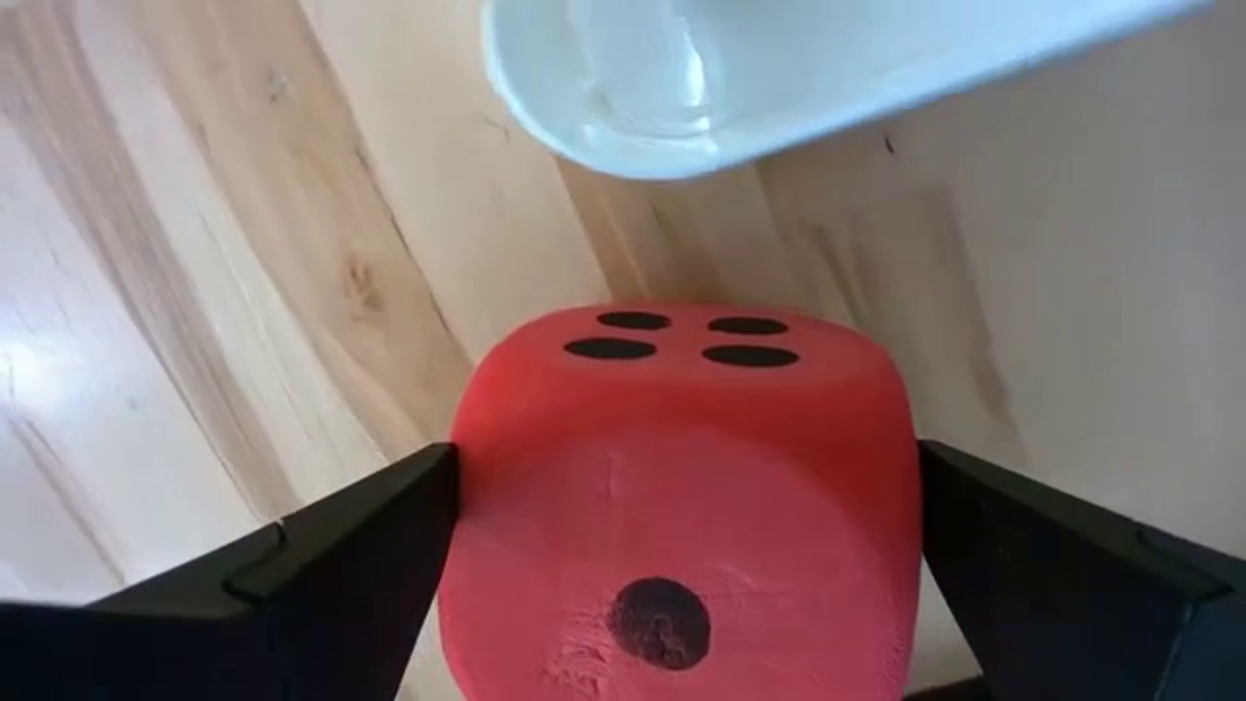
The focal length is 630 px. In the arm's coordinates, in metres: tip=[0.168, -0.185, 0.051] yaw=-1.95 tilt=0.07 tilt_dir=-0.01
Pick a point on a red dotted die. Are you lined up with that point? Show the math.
Red dotted die: at (680, 509)
Where the gripper would land: (686, 466)
Gap right in the image ~ -0.001 m
Gap up in the image ~ 0.001 m
Image right, in the arm's axes = (cos(yaw), sin(yaw)) = (cos(-1.95), sin(-1.95)) = (-0.370, -0.929)
Image up, in the arm's axes = (-sin(yaw), cos(yaw)) = (0.929, -0.370)
Move = gap right * image right + gap up * image up = -0.001 * (-0.370, -0.929) + 0.001 * (0.929, -0.370) = (0.001, 0.001) m
Goal = tip + move = (0.168, -0.185) + (0.001, 0.001) = (0.169, -0.184) m
Distance to move = sqrt(0.001**2 + 0.001**2) = 0.001 m
Lined up (within 0.02 m)? 0.001 < 0.02, so yes
